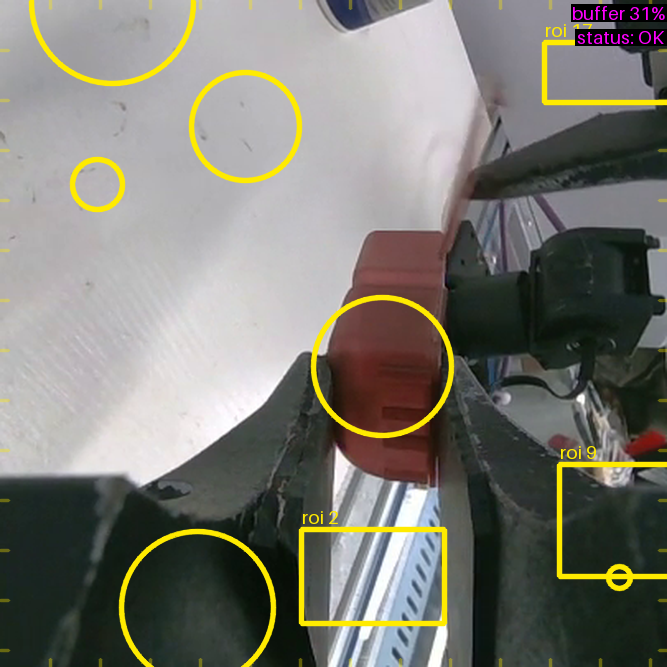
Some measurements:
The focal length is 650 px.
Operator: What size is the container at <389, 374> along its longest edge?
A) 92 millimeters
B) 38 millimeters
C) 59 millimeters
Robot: C
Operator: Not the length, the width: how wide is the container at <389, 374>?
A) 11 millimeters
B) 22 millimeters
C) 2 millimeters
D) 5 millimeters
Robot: B
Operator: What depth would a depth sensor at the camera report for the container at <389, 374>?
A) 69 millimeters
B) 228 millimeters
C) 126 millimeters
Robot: C
